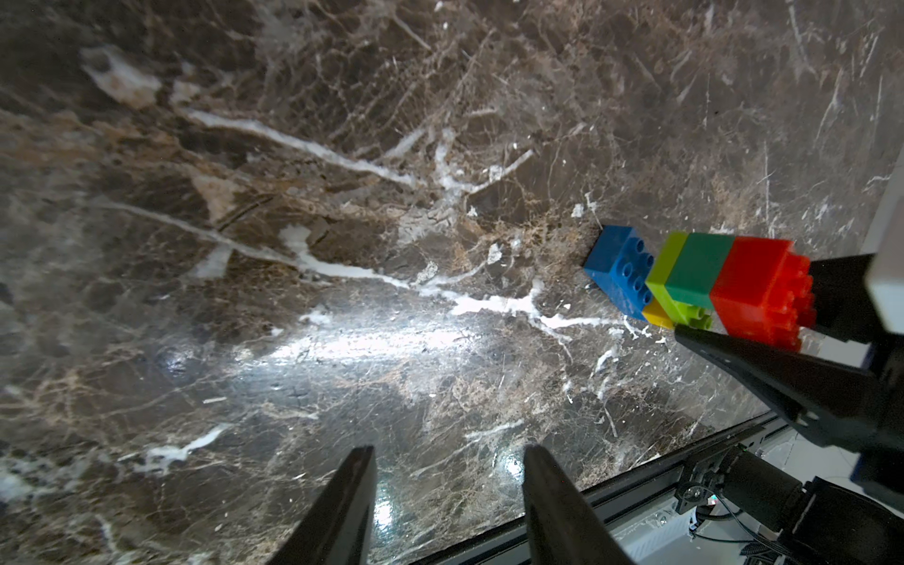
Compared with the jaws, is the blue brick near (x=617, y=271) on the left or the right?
right

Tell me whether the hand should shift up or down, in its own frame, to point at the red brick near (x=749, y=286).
up

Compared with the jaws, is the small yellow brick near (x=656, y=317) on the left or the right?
right

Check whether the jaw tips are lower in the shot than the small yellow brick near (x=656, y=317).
yep

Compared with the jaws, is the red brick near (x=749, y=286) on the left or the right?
right

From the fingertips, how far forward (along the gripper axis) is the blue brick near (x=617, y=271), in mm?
115 millimetres

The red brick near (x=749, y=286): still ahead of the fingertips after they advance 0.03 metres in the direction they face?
yep

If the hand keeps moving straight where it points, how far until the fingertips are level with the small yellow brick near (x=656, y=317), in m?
0.105 metres

